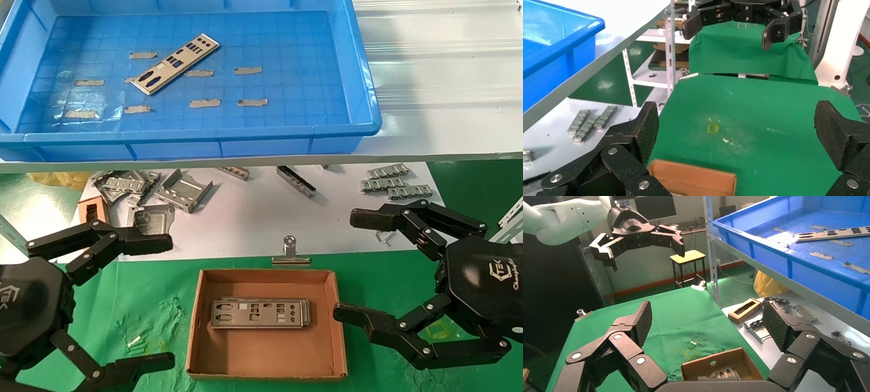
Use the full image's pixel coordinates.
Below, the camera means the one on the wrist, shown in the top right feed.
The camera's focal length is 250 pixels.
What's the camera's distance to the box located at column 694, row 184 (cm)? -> About 52.3 centimetres.
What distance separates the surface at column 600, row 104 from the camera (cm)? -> It's about 96.9 centimetres away.
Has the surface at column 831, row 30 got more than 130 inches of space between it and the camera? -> no
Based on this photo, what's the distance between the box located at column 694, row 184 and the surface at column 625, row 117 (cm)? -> Roughly 45.0 centimetres.
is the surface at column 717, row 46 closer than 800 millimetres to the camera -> no
